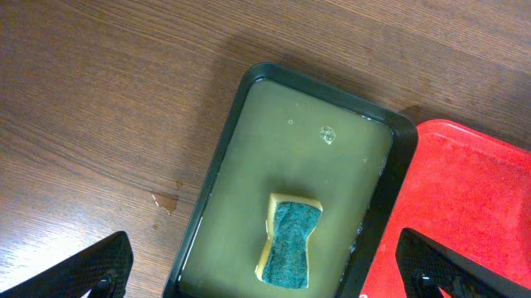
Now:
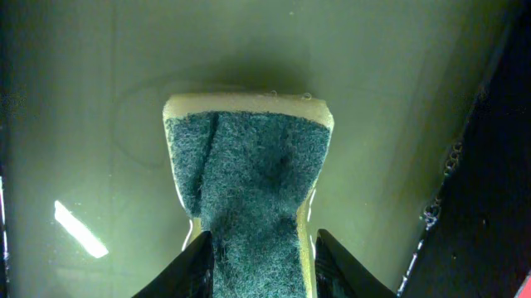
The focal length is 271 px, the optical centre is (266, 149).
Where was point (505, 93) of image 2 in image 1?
[373, 207]
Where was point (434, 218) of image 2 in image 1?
[353, 248]
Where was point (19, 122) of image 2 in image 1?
[215, 193]
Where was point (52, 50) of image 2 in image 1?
[235, 172]
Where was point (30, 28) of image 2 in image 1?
[231, 165]
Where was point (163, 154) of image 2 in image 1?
[262, 211]
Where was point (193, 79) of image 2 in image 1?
[278, 188]
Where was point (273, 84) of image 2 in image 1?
[304, 193]
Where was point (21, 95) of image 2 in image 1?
[220, 184]
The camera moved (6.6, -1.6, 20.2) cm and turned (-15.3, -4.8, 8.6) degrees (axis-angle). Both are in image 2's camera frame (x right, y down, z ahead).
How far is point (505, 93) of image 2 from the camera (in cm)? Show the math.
Same point in image 1: (373, 207)
Lens distortion: small
With the camera's turn undone = (373, 207) rotated by (15.3, 4.8, -8.6) degrees = (401, 116)
Shift in x = 401 - 505 = -104 px
Pixels from centre = 401 - 266 = 135 px
Depth = (focal length × move right - pixels from centre × move ahead) / shift = (271 × 6.6 - 135 × 20.2) / (-104) = (1788.6 - 2727) / (-104) = -938.4 / (-104) = 9.0 cm
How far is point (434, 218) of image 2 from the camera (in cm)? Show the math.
Same point in image 1: (353, 248)
Lens distortion: small
With the camera's turn undone = (353, 248) rotated by (15.3, 4.8, -8.6) degrees = (382, 158)
Shift in y = 158 - 218 = -60 px
Pixels from centre = 158 - 149 = 9 px
Depth = (focal length × move down - pixels from centre × move ahead) / shift = (271 × (-1.6) - 9 × 20.2) / (-60) = (-433.6 - 181.8) / (-60) = -615.4 / (-60) = 10.3 cm
